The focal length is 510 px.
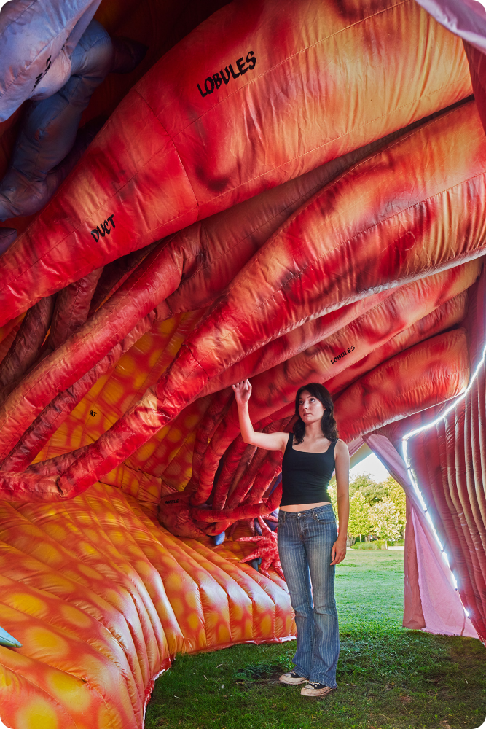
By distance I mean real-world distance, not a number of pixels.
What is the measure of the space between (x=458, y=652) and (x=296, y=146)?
2992 millimetres

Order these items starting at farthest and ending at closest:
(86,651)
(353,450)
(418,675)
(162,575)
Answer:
(353,450) → (162,575) → (418,675) → (86,651)

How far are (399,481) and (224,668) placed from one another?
2.17 meters

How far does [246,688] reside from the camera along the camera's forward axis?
218 cm

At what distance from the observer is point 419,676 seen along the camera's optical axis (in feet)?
8.03

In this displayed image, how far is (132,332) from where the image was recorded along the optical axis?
2303mm

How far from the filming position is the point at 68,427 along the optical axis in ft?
10.4

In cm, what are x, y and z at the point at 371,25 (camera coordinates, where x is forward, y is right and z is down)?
(152, 38, -100)

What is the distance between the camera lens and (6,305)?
1741 mm

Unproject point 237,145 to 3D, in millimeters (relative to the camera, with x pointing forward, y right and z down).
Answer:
(1631, -19, -695)

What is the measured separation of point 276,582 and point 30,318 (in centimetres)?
308

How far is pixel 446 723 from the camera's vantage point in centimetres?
186

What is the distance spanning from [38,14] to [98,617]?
1.98 meters

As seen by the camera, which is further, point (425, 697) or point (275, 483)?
point (275, 483)

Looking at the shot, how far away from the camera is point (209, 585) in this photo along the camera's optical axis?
10.9 ft

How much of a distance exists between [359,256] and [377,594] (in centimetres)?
521

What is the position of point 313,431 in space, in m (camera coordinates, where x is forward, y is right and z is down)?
(2.22, 0.31, 0.29)

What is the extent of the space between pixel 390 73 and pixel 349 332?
62.3 inches

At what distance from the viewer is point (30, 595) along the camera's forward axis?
183cm

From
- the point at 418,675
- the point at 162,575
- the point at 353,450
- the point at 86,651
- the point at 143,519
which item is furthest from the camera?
the point at 353,450

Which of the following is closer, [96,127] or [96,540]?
[96,127]

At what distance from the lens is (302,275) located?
6.53 feet
